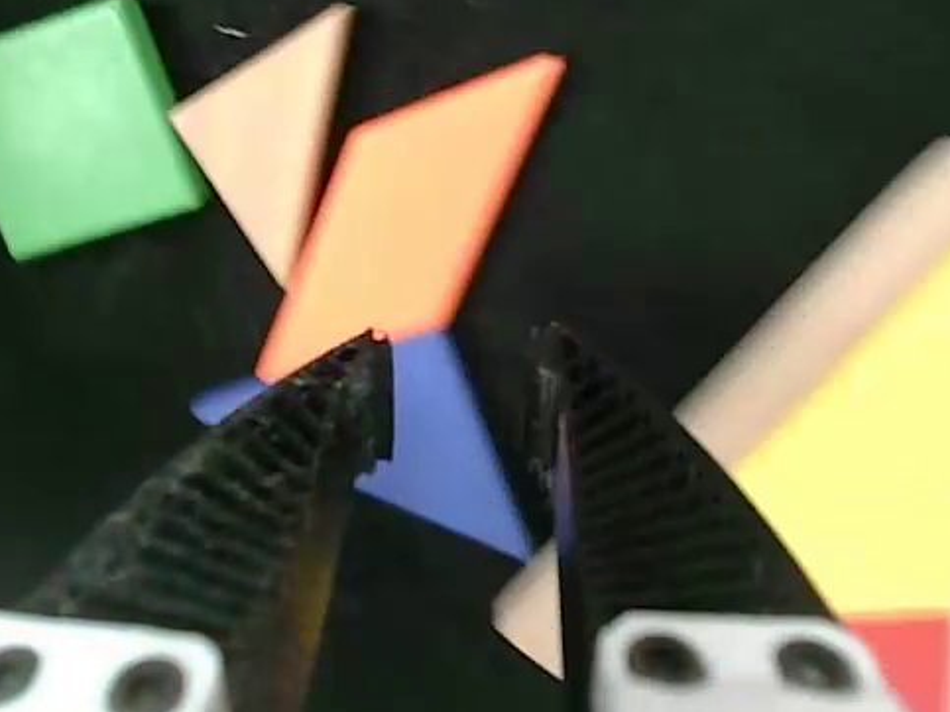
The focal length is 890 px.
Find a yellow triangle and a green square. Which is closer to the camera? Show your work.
Yellow triangle: pixel (864, 478), depth ≈ 17.0 cm
Green square: pixel (59, 99), depth ≈ 14.6 cm
Depths: 14.6 < 17.0
Closer to the camera: green square
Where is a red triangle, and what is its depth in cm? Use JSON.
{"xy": [913, 646], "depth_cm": 17.8}
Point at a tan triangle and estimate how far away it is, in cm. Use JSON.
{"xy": [252, 128], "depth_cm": 14.8}
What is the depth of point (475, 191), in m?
0.15
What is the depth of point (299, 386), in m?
0.12
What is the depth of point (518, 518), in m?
0.17
